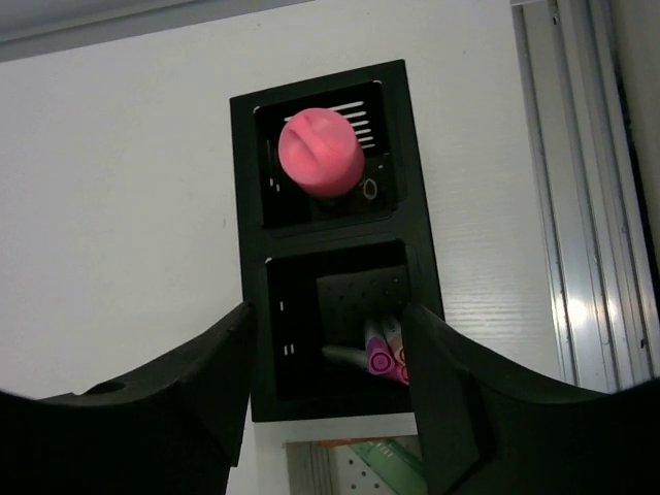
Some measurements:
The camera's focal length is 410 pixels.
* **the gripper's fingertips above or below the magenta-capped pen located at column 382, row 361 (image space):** above
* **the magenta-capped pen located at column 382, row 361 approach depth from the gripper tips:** 0.9 cm
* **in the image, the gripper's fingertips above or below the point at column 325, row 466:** above
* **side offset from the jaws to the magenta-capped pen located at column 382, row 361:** right: 2.5 cm
